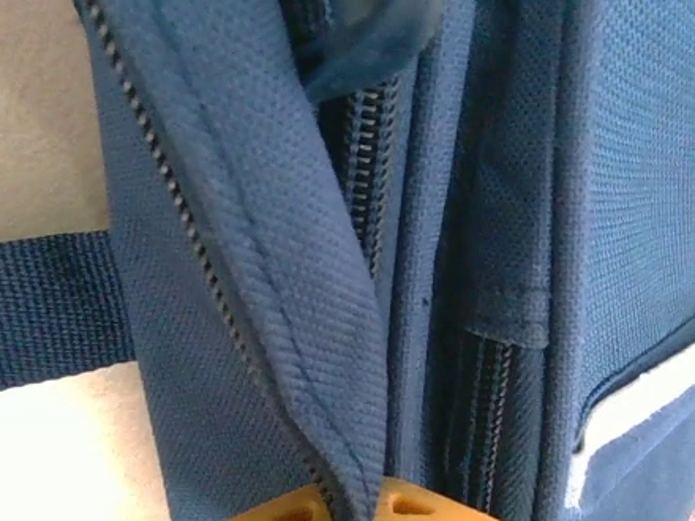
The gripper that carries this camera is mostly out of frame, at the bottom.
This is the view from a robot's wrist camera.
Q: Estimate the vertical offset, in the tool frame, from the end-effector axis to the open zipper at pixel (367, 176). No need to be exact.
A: Up: 0.05 meters.
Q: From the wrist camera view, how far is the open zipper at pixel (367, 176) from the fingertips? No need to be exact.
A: 0.05 meters.
